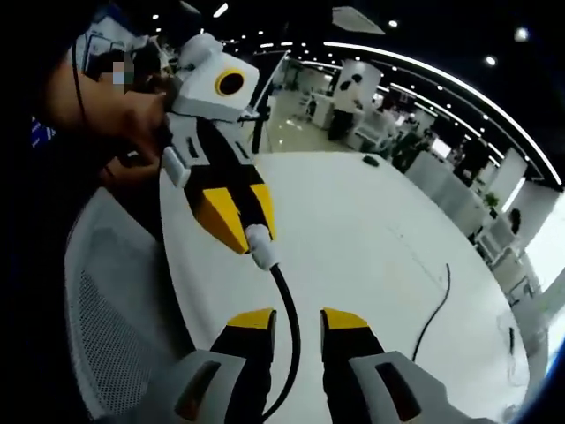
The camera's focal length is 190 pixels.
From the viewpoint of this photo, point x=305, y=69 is 4401mm away.
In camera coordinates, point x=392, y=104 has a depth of 2499mm.
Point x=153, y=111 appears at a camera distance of 117mm.
